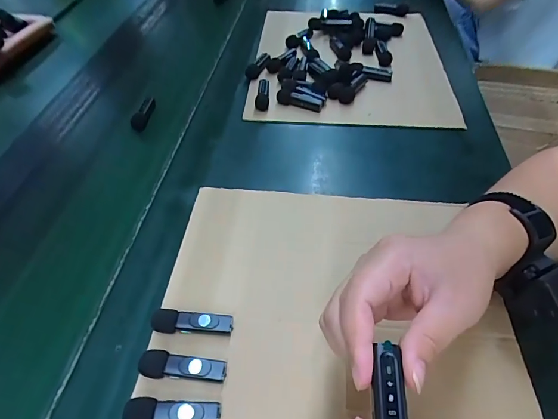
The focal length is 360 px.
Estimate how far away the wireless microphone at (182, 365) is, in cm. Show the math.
Opposite edges: (138, 363), (226, 368)
True size across the line of sight ≈ 6.7 cm
Size in the image = √((226 − 138)² + (368 − 363)²) = 88 px
Depth = focal length × true size / size in the image = 360 × 6.7 / 88 = 27.4 cm
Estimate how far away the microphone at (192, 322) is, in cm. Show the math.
Opposite edges: (151, 320), (232, 326)
True size across the line of sight ≈ 6.7 cm
Size in the image = √((232 − 151)² + (326 − 320)²) = 81 px
Depth = focal length × true size / size in the image = 360 × 6.7 / 81 = 29.8 cm
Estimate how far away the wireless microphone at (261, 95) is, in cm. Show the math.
Opposite edges: (262, 79), (261, 111)
True size across the line of sight ≈ 4.6 cm
Size in the image = √((262 − 261)² + (111 − 79)²) = 32 px
Depth = focal length × true size / size in the image = 360 × 4.6 / 32 = 51.7 cm
